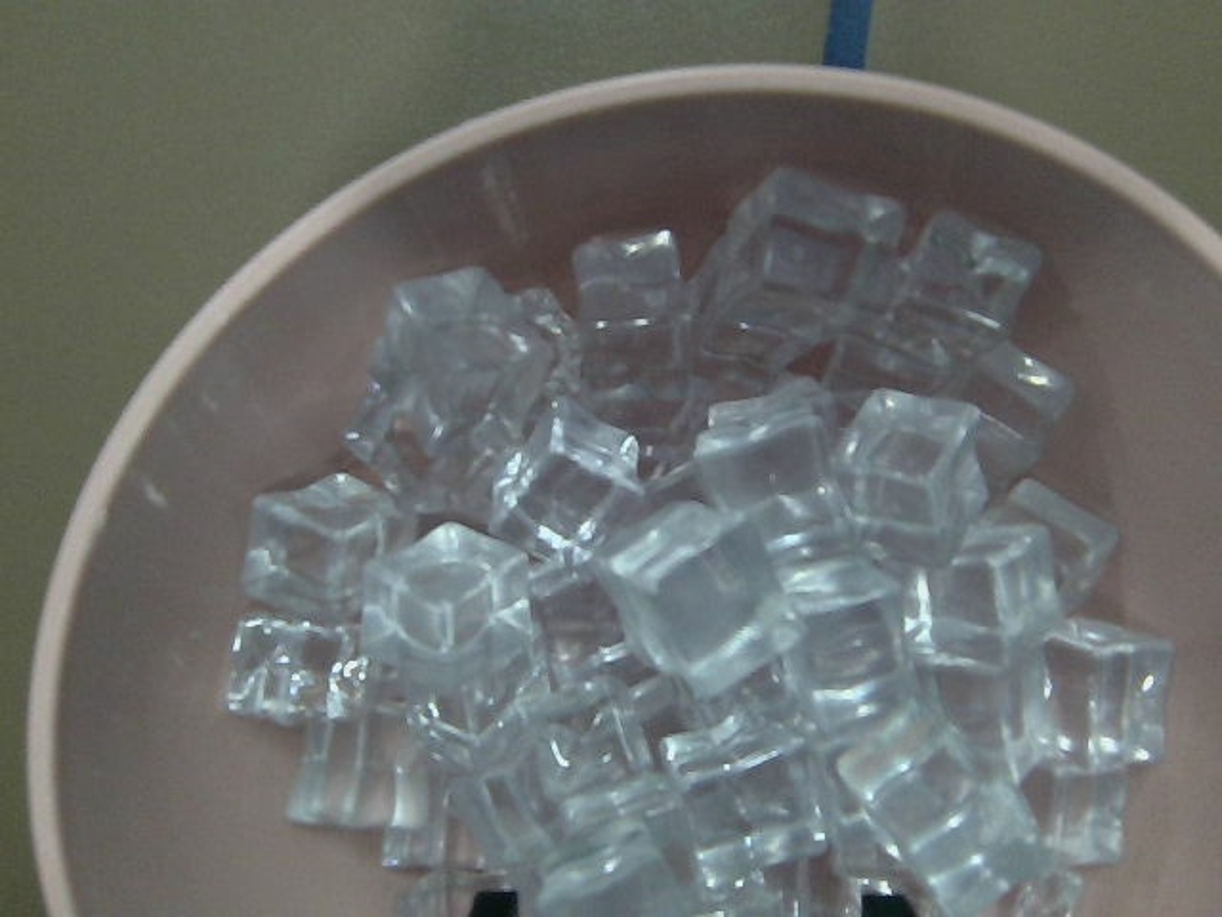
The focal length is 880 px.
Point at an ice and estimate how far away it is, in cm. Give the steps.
Position in the image: (316, 533)
Endpoints: (285, 614), (354, 477)
Apparent size = sqrt((354 - 285)**2 + (614 - 477)**2) = 153 px
Real size ~ 2.8 cm
Distance = focal length * real size / apparent size = 880 * 2.8 / 153 = 16.1 cm
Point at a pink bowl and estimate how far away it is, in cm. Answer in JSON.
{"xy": [159, 791], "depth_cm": 14.5}
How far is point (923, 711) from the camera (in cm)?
15.8
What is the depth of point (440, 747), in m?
0.174
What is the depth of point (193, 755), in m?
0.154
